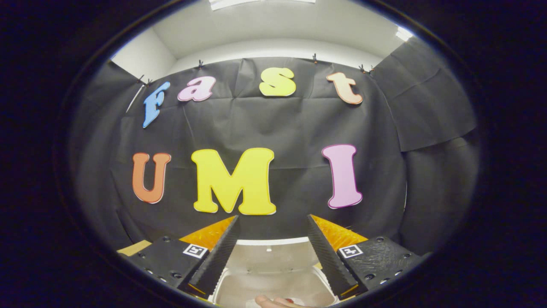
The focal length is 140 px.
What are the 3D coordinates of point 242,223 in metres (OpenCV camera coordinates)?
(-0.133, 0.305, 0.493)

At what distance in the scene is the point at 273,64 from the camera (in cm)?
65.5

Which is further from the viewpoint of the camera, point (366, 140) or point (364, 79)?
point (364, 79)

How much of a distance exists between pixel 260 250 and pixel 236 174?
387 mm

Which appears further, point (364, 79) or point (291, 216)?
point (364, 79)

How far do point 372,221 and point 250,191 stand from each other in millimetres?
643

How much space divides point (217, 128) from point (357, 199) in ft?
2.352

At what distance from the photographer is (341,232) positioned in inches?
3.89

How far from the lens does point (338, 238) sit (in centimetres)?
8.8

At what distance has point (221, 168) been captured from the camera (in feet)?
1.723

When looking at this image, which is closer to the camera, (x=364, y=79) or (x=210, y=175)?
(x=210, y=175)

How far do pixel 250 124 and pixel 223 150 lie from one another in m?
0.176

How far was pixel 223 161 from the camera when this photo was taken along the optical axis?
1.752 feet

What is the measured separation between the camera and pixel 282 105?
2.002 ft

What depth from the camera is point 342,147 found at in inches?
21.76

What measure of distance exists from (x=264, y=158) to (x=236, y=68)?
67.3 cm

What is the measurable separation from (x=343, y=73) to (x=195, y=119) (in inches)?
37.16

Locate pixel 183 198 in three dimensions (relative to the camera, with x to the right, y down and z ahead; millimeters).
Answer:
(-407, 202, 476)

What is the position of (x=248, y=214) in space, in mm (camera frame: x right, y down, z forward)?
(-106, 262, 502)

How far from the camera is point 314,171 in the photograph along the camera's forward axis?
1.783 feet

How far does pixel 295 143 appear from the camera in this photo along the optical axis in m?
0.574
